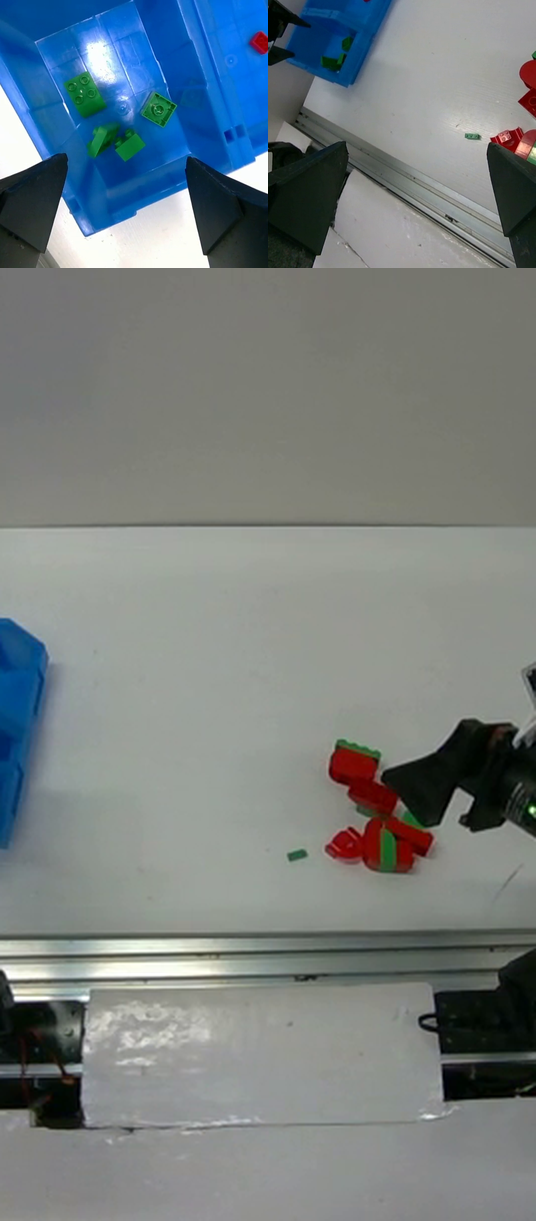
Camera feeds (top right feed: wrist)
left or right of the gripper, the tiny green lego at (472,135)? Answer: right
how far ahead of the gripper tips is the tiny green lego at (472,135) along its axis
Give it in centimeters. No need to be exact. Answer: 17 centimeters forward.
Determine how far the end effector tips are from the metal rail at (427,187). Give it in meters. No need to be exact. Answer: The fingertips are 0.34 meters from the metal rail at (427,187).
